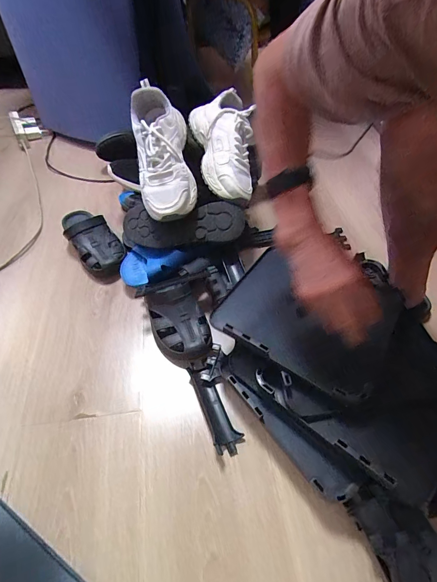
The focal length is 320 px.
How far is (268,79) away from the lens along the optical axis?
1.192 ft

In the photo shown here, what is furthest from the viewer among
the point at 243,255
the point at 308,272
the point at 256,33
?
the point at 256,33

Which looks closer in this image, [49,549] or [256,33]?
[49,549]

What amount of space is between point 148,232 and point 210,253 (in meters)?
0.149

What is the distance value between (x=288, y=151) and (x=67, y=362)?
1.669 feet

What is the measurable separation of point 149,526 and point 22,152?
108.4cm

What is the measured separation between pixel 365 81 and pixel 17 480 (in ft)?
2.146

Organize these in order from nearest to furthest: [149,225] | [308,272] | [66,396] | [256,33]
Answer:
[308,272]
[66,396]
[149,225]
[256,33]

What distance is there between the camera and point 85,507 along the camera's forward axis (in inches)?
17.80

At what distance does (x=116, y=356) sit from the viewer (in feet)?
1.958

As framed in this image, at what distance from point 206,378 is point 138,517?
21.8 cm

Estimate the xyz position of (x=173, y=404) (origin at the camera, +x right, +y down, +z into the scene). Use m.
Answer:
(-0.076, 0.193, 0.546)

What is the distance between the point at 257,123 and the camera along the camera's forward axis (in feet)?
2.187

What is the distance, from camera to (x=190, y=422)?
523 millimetres

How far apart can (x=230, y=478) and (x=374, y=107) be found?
0.505 metres

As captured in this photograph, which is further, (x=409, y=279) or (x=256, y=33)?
(x=256, y=33)

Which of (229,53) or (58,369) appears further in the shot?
(229,53)

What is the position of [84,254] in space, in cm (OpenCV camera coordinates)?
(-29.1, -7.8, 69.3)

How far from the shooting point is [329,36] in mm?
283

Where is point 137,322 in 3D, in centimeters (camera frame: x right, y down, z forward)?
(-16.3, 6.3, 64.6)

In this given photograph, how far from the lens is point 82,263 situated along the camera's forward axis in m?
0.692

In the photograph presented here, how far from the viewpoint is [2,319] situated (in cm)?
64.4

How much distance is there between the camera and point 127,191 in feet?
2.747
